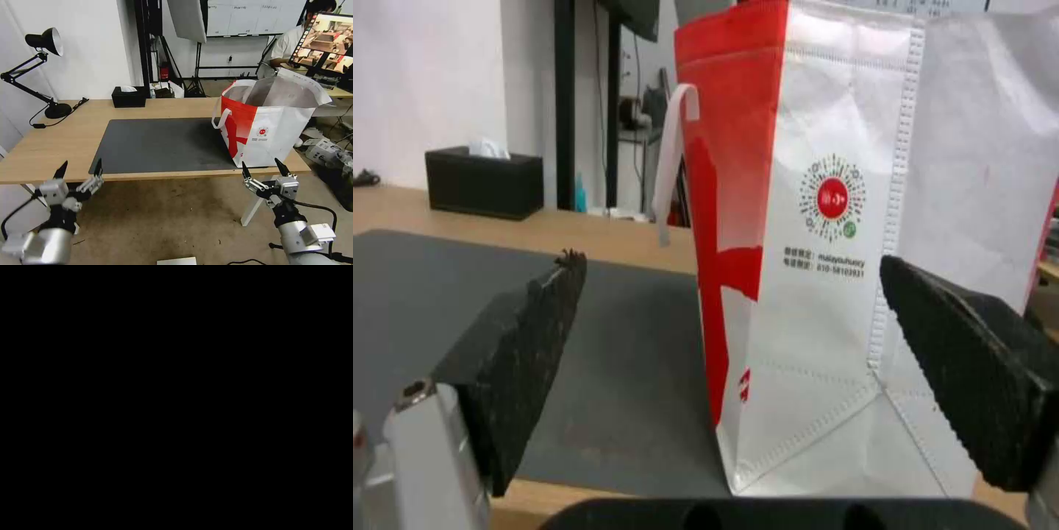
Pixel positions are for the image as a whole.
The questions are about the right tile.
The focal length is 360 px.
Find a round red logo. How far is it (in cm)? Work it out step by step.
Position in the image: (832, 196)
Endpoints: (817, 198), (848, 198)
Apparent size = 848 − 817 = 31 px
Real size ≈ 2.2 cm
Depth = focal length × real size / apparent size = 360 × 2.2 / 31 = 25.5 cm
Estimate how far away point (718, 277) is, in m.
0.291
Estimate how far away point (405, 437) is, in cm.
6.9
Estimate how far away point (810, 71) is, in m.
0.230
